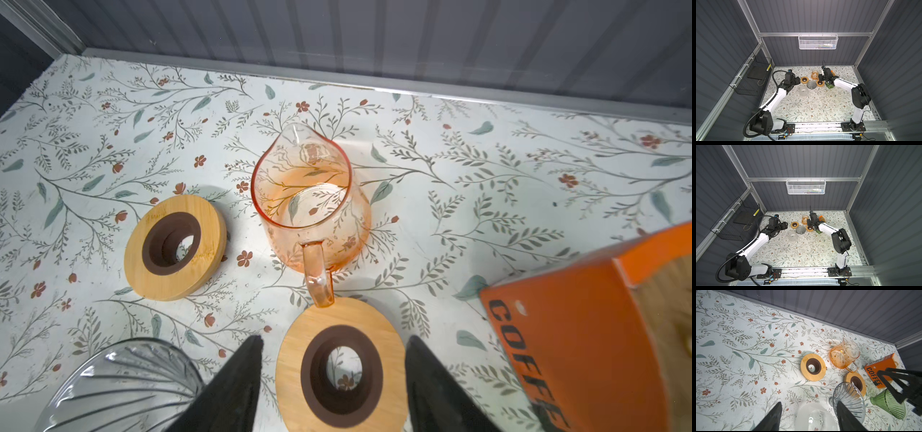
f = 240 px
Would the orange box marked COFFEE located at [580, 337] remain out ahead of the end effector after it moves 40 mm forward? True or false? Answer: False
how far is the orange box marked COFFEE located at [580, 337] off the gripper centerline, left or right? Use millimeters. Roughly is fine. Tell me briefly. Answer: Probably 128 mm right.
